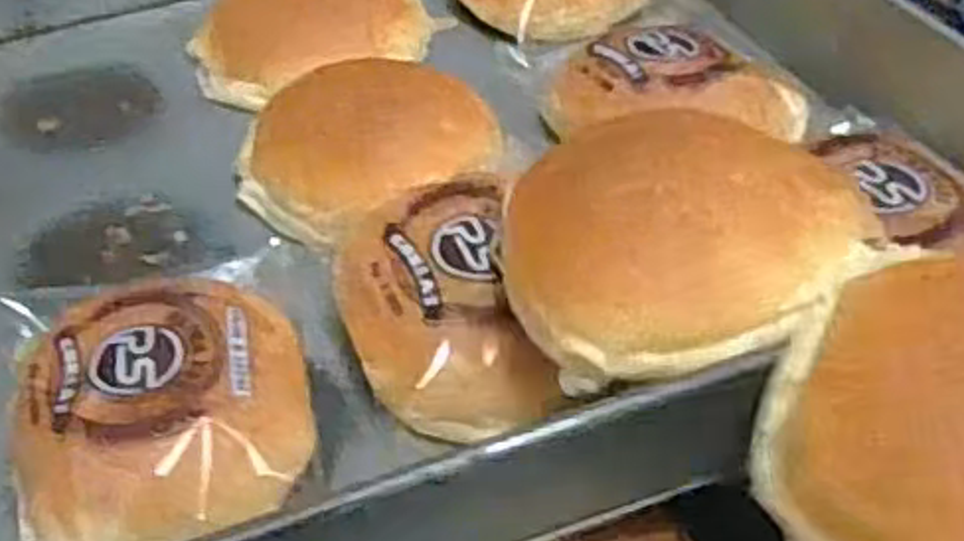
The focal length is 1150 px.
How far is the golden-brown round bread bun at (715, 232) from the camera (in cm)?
34.5
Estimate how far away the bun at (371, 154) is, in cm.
47.1
